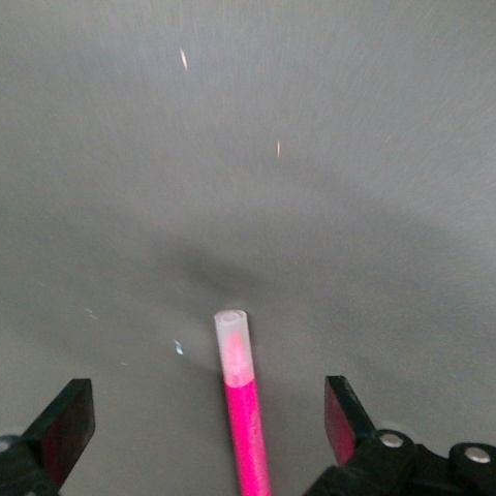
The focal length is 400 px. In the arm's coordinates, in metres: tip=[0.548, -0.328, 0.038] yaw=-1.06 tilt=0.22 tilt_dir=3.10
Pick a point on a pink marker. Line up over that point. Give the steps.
Pink marker: at (243, 408)
Spot straight below the gripper: (222, 360)
Offset right in the picture: about 0.010 m
Offset up in the picture: about -0.026 m
Picture right, in the arm's axes = (cos(yaw), sin(yaw)) = (cos(-1.06), sin(-1.06)) = (0.489, -0.872)
Picture up, in the arm's axes = (-sin(yaw), cos(yaw)) = (0.872, 0.489)
Move = offset right * picture right + offset up * picture up = 0.010 * (0.489, -0.872) + (-0.026) * (0.872, 0.489) = (-0.018, -0.021) m
Target = tip + move = (0.548, -0.328) + (-0.018, -0.021) = (0.530, -0.349) m
Length of the move = sqrt((-0.018)^2 + (-0.021)^2) = 0.028 m
Lined up to begin with (within 0.02 m)? 0.028 >= 0.02, so no
